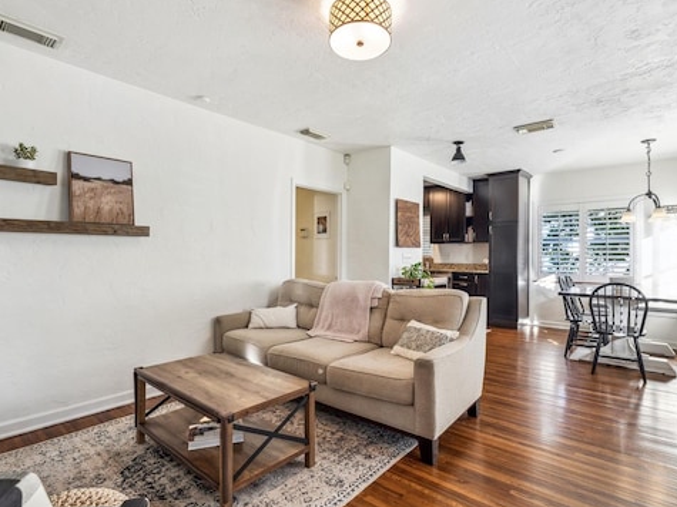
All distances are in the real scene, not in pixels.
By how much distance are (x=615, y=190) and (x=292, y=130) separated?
5.23m

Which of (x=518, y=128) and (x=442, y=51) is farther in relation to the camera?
(x=518, y=128)

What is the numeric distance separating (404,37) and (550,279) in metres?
5.59

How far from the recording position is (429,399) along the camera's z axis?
2249 millimetres

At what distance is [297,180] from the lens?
4.71 meters

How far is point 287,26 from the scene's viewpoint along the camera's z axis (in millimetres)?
2310

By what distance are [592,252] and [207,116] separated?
6.15 meters

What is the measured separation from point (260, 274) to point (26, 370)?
2.17 metres

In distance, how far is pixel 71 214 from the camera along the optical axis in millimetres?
2859

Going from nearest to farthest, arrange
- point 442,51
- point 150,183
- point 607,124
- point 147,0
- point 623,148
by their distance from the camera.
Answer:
point 147,0, point 442,51, point 150,183, point 607,124, point 623,148

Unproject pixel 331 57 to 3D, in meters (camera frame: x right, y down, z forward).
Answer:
(-0.05, -1.40, 2.68)

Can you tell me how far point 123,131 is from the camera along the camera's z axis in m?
3.19

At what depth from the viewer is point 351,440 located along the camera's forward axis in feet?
8.43

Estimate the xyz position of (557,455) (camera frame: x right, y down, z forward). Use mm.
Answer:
(1387, 1273, 2390)

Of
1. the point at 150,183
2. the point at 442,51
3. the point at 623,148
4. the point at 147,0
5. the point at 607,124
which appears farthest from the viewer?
the point at 623,148

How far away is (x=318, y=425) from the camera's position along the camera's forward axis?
281 cm

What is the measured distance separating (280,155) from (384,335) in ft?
8.16

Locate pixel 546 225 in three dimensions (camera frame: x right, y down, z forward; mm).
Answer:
(3698, -496, 6657)

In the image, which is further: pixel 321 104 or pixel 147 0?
pixel 321 104

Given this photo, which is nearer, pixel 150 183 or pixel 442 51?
pixel 442 51

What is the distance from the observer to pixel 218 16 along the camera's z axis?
223cm

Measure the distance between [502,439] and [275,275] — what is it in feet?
9.38

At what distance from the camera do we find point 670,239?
5.54 m
